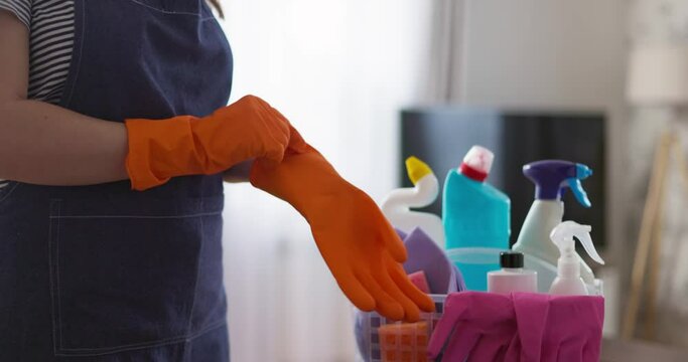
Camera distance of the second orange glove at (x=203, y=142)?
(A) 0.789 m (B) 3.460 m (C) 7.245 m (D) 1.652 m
D
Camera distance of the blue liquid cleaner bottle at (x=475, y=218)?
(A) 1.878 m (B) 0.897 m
A
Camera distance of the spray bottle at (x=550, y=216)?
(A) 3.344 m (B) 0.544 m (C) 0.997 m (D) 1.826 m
D
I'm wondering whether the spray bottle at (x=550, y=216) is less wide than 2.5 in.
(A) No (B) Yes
A
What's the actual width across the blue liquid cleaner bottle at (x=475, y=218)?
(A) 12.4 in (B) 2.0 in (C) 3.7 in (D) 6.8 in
C
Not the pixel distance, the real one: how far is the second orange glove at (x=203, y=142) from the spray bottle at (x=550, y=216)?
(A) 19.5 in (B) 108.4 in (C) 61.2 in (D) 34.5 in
A
